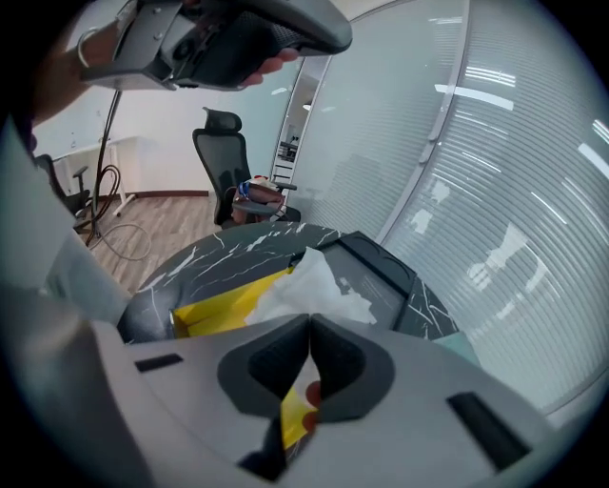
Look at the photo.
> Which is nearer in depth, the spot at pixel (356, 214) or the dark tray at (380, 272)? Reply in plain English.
Checking the spot at pixel (356, 214) against the dark tray at (380, 272), the one with less depth is the dark tray at (380, 272).
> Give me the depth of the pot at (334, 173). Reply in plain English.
I can't tell, because I don't see any pot.
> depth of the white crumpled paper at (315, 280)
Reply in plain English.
The distance between the lens and the white crumpled paper at (315, 280) is 12.8 cm.
